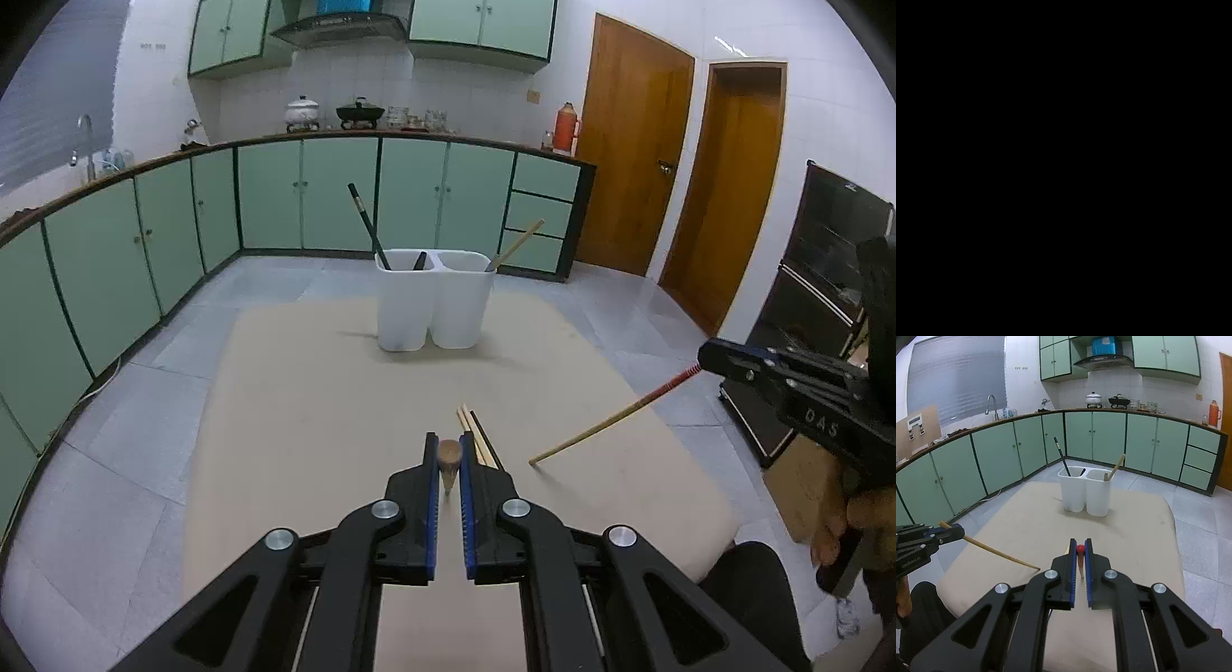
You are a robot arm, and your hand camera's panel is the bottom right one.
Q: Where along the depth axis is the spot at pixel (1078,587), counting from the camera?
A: 11.4 inches.
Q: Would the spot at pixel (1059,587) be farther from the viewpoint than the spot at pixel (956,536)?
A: No.
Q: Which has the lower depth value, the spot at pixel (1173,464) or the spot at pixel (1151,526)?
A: The spot at pixel (1151,526).
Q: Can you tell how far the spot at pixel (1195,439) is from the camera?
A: 44.6 inches.
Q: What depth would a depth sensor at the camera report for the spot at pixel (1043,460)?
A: 82.3 inches.
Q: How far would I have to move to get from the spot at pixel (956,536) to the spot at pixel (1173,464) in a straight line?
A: 76.6 inches.
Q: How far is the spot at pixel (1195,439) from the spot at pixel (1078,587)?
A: 70.5 inches.
